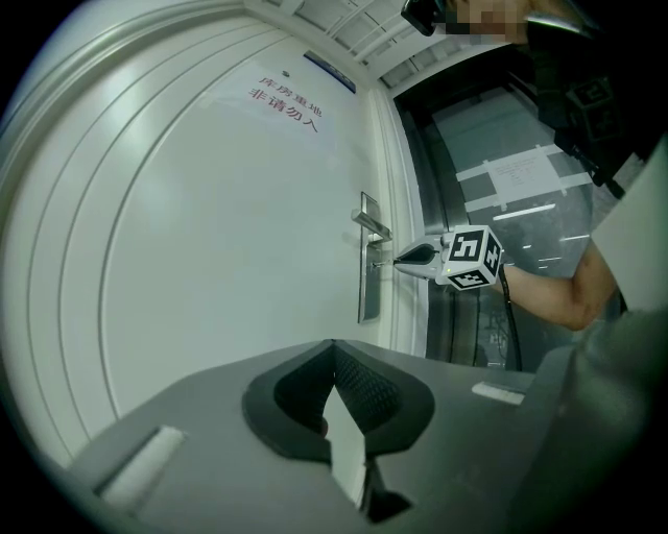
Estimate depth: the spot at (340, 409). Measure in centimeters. 25.6cm.
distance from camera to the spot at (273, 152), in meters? 0.238m.
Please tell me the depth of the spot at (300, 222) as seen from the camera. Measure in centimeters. 26.4cm.
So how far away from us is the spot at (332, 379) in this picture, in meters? 0.096m.
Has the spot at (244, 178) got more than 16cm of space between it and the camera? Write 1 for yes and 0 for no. 1
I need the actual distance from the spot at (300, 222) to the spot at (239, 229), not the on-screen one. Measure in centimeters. 10.1cm.
